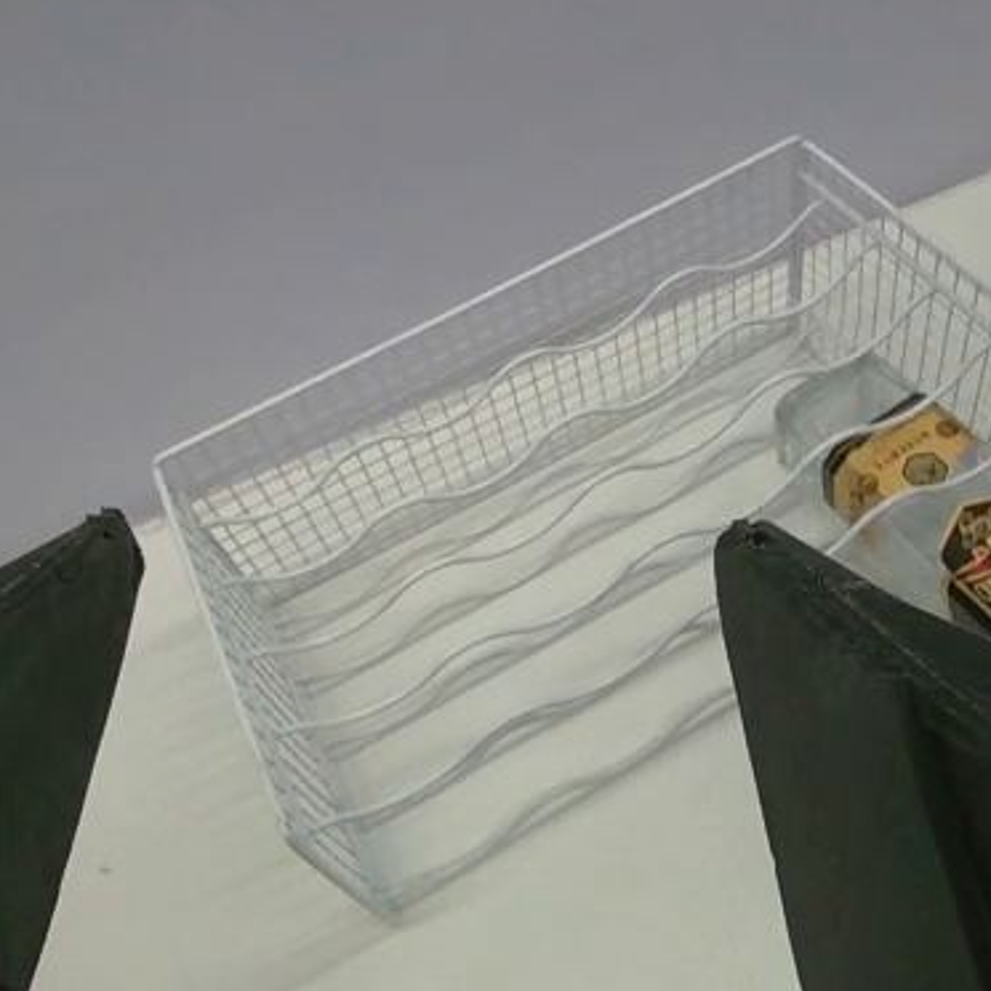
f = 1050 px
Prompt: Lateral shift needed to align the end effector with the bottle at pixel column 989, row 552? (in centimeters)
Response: 22.6 cm to the right.

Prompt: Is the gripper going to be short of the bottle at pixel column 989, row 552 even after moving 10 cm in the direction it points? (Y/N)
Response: Y.

